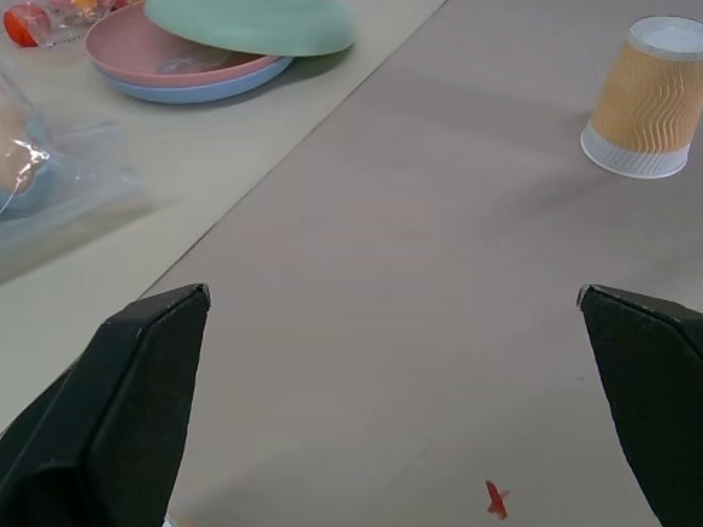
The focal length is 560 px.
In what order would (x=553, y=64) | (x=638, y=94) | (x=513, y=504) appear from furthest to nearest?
(x=553, y=64), (x=638, y=94), (x=513, y=504)

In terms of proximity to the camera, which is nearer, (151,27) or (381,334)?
(381,334)

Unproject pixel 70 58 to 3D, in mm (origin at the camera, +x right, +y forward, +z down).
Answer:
(-265, 524, -193)

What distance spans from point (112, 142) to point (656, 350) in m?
0.427

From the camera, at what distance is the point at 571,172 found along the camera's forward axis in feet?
1.252

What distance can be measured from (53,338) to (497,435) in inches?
9.19

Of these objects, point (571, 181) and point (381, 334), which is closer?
point (381, 334)

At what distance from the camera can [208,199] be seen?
1.231 feet

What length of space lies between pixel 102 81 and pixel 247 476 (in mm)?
397

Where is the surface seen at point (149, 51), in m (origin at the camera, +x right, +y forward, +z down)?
(-0.174, 0.480, -0.182)

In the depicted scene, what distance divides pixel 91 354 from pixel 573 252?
1.008ft

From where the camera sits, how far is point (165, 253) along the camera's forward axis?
341 millimetres

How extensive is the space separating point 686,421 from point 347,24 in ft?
1.635

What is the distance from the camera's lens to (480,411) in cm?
25.8

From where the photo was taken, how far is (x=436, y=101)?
450mm

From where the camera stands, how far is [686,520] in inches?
2.86

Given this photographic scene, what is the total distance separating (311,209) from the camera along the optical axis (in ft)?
1.196

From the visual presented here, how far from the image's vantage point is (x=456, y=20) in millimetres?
550

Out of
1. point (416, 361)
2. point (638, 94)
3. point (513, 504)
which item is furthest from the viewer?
point (638, 94)

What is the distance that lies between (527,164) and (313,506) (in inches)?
10.62

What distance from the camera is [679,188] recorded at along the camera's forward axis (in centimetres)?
36.7

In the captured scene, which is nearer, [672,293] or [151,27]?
[672,293]

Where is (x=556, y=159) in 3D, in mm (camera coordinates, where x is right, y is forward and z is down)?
(142, 392, -72)
